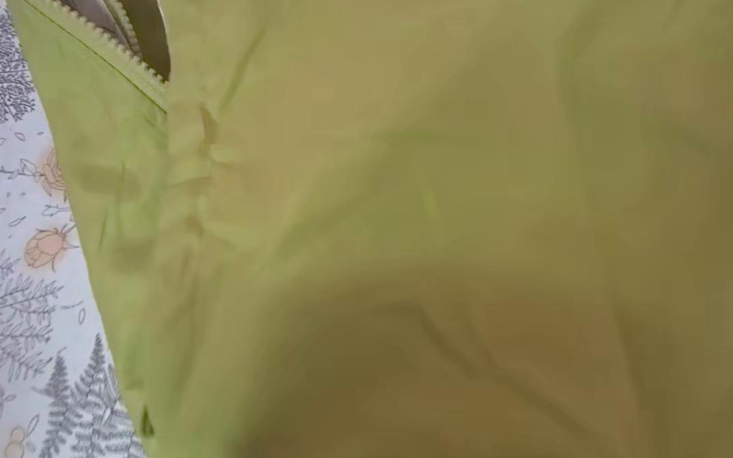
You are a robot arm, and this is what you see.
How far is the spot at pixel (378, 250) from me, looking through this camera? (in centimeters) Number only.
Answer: 11.6
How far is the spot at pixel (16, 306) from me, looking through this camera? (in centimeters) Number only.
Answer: 22.1
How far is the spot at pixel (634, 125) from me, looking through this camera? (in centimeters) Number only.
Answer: 12.0
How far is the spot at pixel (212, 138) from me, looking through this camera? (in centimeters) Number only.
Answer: 14.5
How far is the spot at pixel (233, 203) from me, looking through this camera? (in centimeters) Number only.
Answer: 13.3
